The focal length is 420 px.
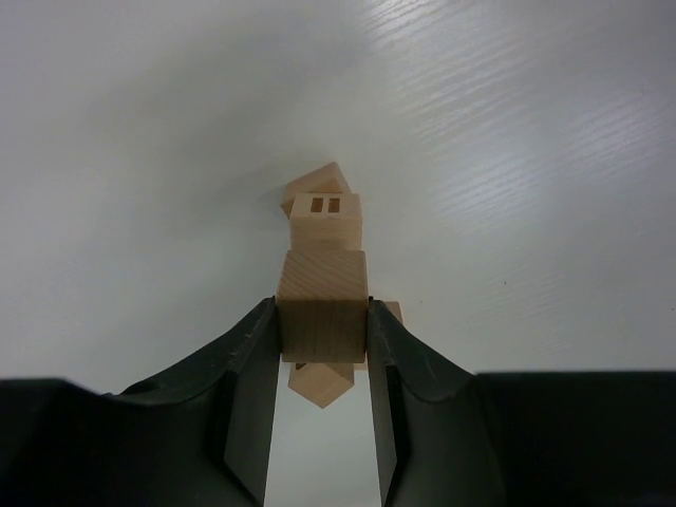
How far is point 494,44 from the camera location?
0.616ft

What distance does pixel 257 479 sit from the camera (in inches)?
4.01

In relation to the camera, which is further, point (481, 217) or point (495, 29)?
point (481, 217)

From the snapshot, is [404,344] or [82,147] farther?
[82,147]

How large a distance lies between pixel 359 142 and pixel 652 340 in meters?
0.235

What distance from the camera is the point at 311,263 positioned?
147 millimetres

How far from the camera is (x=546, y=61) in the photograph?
19.1 centimetres

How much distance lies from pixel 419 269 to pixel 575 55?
0.431 ft

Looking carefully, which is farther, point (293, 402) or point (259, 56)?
point (293, 402)

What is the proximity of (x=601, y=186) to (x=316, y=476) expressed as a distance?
11.76 inches

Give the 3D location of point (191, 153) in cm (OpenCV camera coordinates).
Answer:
(-7.7, -5.2, 21.2)

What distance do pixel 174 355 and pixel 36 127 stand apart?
0.156 metres

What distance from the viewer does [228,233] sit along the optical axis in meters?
0.234

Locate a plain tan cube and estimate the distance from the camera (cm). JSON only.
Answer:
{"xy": [322, 290], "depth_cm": 13.4}

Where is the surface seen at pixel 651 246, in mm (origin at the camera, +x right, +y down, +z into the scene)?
(179, -4, 238)

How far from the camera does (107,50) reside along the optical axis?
0.619 ft

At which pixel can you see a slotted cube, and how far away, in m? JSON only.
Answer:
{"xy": [324, 211], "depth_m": 0.173}

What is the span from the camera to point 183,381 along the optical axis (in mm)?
74

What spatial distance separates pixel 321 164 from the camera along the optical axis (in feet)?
0.706
